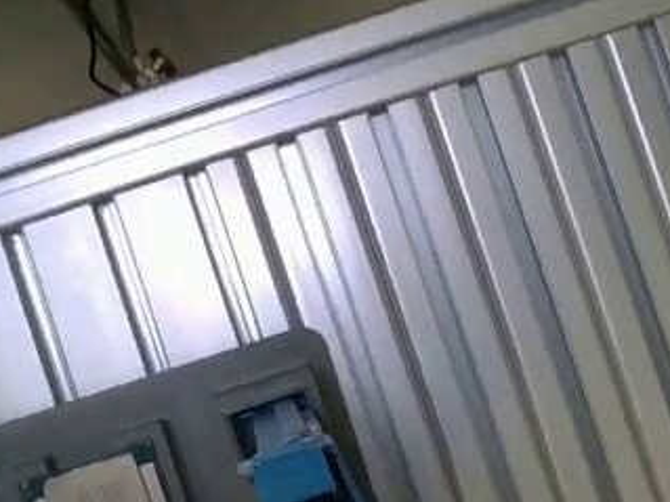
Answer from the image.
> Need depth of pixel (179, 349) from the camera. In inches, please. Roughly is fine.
13 inches
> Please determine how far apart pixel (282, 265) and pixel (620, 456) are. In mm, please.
161 millimeters
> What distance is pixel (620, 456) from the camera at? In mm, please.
346 millimeters
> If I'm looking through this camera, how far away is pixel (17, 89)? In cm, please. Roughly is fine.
116 centimeters
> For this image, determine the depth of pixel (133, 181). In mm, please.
337 millimeters
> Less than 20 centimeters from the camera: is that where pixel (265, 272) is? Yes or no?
no
